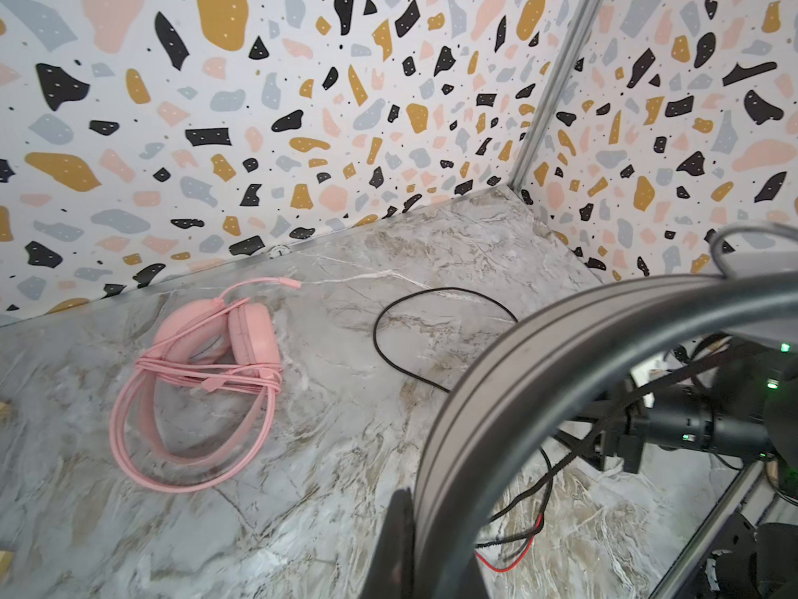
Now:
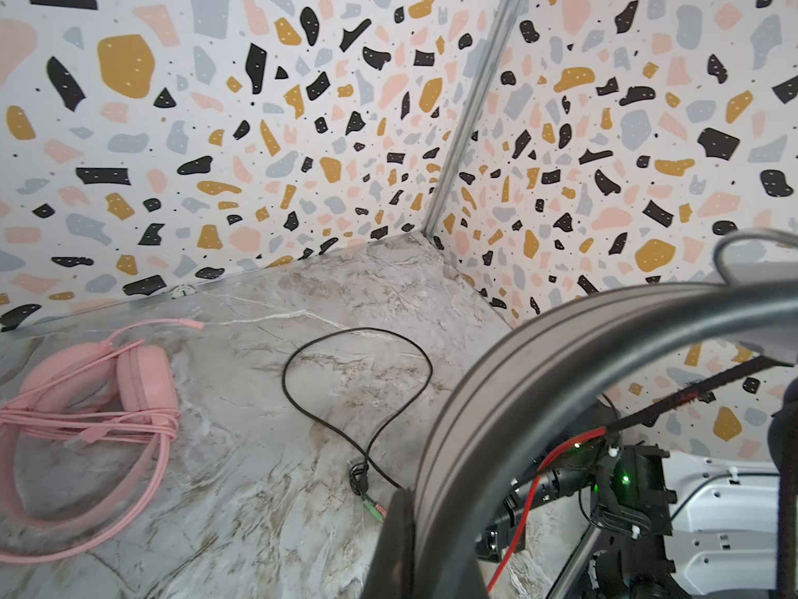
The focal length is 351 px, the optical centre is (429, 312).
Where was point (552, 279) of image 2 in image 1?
[670, 235]
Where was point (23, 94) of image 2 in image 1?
[137, 56]
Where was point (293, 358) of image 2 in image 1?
[380, 318]
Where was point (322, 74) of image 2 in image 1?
[412, 4]
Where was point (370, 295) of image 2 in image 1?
[456, 254]
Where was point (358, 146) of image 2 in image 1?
[447, 89]
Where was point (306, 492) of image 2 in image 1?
[398, 453]
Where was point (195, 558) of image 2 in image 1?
[300, 504]
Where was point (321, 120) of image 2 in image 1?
[409, 60]
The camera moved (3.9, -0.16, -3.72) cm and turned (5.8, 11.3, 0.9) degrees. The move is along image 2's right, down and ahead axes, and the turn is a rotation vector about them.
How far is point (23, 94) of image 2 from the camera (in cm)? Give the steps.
In image 1: (137, 56)
Lens distortion: small, but non-square pixels can throw off triangulation
Depth ≈ 37.3 cm
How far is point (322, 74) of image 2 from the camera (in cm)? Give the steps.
In image 1: (412, 4)
Lens distortion: small, but non-square pixels can throw off triangulation
Depth ≈ 56.4 cm
